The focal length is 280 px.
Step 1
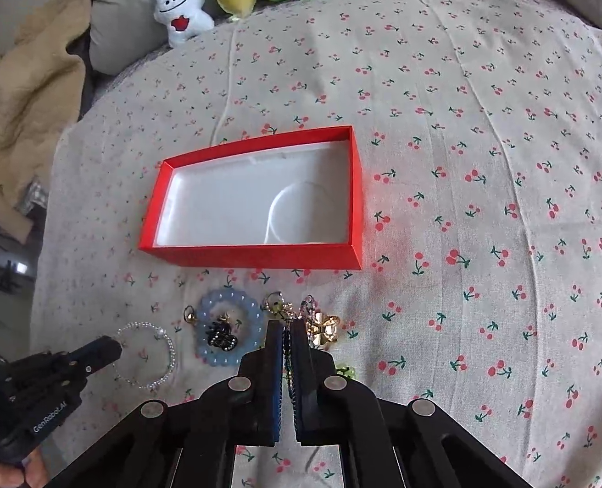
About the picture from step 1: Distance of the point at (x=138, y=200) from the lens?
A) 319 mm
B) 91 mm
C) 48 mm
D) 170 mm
A) 319 mm
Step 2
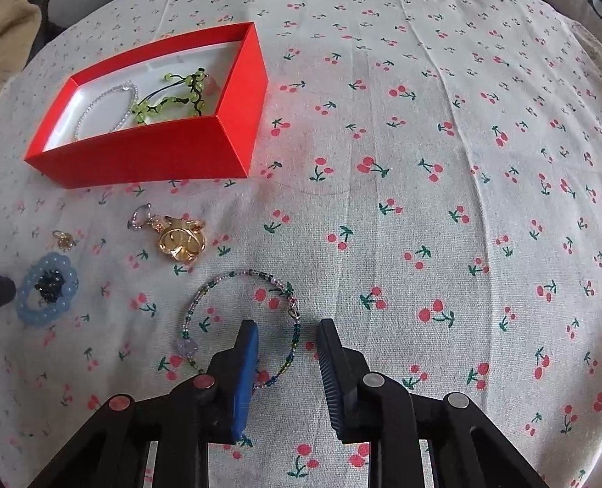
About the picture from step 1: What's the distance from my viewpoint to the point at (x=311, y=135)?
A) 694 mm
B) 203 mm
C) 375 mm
B) 203 mm
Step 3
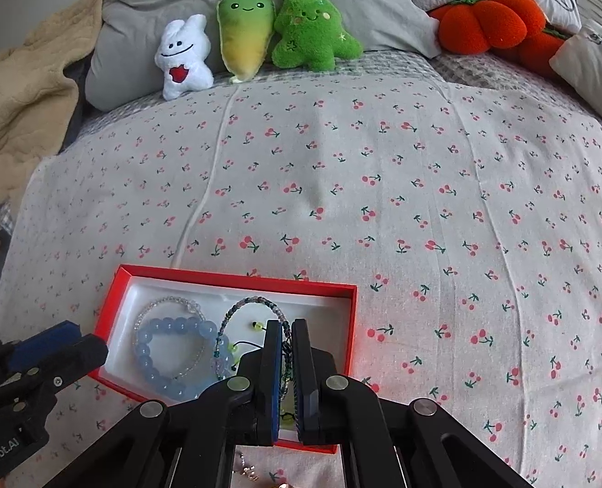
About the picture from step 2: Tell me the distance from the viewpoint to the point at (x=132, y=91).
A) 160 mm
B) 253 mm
A) 160 mm
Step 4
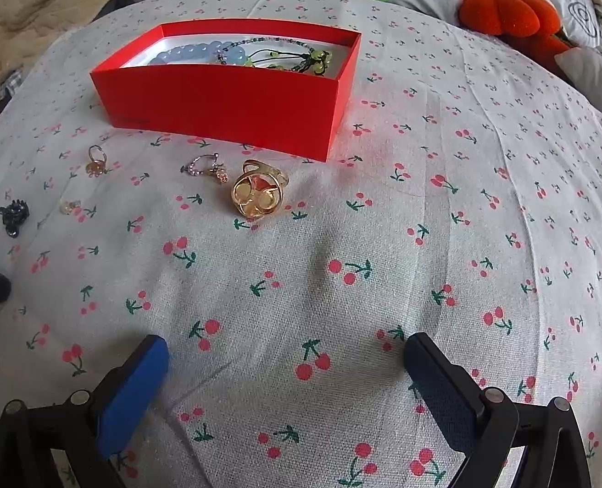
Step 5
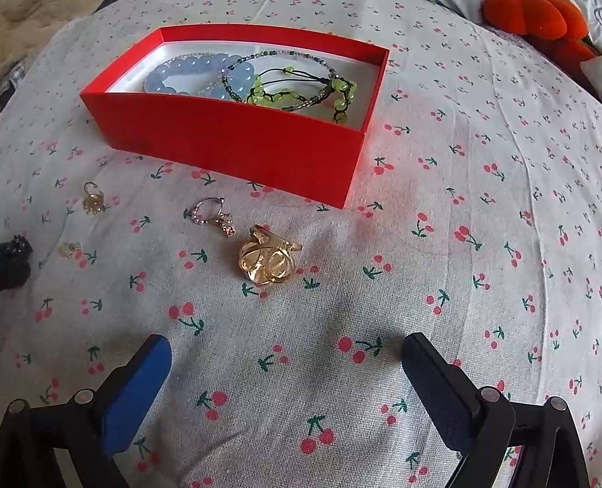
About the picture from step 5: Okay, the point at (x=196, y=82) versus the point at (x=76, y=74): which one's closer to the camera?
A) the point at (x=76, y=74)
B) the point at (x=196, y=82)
B) the point at (x=196, y=82)
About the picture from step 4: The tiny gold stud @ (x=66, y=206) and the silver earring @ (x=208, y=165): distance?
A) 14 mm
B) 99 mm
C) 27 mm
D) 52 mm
B) 99 mm
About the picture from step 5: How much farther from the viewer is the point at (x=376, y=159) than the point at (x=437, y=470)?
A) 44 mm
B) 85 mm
B) 85 mm
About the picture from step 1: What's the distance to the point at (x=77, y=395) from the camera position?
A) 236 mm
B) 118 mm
B) 118 mm
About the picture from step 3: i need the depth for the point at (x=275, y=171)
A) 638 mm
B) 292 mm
B) 292 mm
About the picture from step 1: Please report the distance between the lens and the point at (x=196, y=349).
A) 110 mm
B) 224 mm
B) 224 mm
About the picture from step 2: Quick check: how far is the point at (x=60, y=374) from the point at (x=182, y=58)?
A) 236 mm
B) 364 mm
A) 236 mm
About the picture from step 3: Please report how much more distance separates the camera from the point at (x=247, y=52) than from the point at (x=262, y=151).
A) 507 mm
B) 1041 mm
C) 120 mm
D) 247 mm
C) 120 mm
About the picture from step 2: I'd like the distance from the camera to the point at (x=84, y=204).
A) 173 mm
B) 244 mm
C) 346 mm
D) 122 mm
A) 173 mm
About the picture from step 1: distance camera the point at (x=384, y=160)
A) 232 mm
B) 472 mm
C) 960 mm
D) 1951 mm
A) 232 mm
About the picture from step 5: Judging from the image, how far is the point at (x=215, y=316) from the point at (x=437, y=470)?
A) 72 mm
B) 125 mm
B) 125 mm
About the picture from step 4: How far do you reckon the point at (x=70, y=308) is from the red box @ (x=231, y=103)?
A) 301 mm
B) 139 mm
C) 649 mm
B) 139 mm
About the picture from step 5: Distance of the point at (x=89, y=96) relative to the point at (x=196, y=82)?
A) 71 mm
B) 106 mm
A) 71 mm
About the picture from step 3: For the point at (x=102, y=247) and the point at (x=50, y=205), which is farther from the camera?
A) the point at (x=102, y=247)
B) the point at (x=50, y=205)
B) the point at (x=50, y=205)
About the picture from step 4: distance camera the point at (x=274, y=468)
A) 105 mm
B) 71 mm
B) 71 mm
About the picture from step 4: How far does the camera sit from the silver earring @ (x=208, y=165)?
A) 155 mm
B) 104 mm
A) 155 mm
